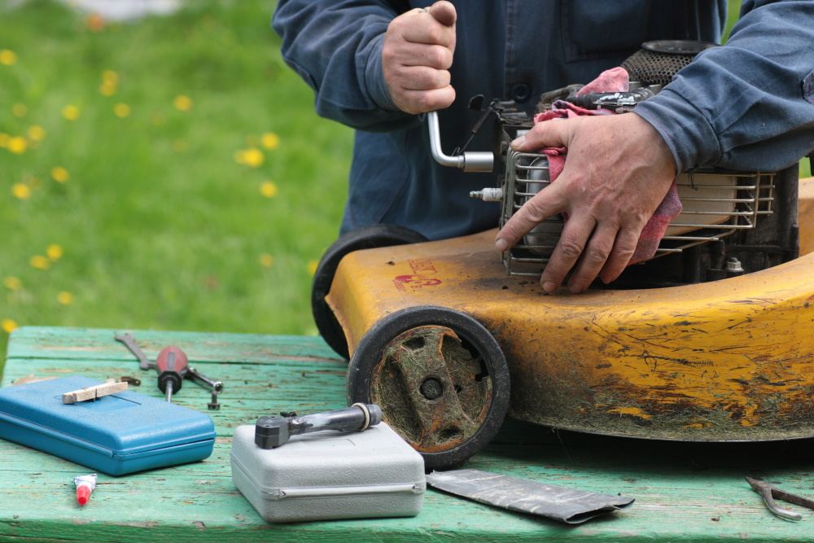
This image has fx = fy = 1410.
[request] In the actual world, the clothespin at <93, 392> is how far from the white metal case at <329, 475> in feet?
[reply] 1.0 ft
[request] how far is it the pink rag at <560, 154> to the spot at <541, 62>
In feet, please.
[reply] 1.1 ft
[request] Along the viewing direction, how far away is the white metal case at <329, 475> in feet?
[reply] 4.3 ft
